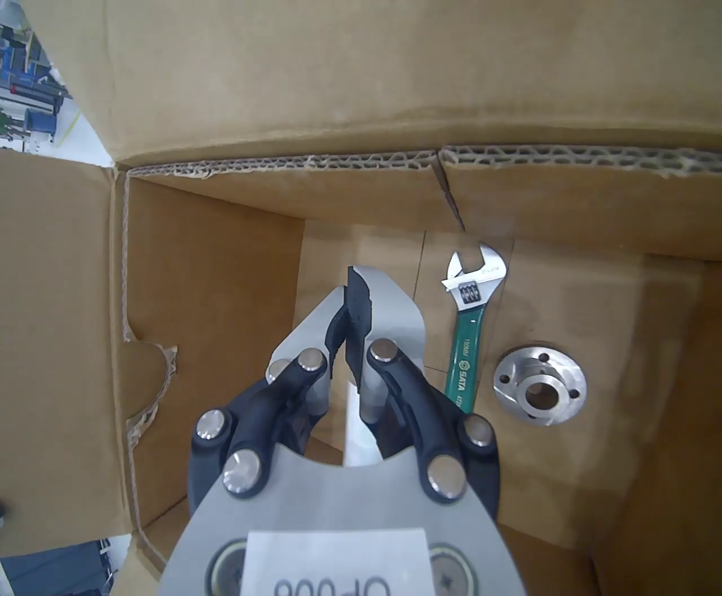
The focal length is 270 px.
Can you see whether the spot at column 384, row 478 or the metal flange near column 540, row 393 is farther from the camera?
The metal flange near column 540, row 393 is further.

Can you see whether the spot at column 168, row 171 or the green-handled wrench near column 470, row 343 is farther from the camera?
The green-handled wrench near column 470, row 343 is further.

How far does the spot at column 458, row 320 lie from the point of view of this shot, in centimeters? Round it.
The camera is 21 cm from the spot at column 458, row 320.

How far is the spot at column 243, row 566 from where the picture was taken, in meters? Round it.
I'd say 0.04 m.

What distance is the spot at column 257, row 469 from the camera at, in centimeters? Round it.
Close to 6 cm.

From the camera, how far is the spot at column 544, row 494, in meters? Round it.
It's about 0.19 m away.

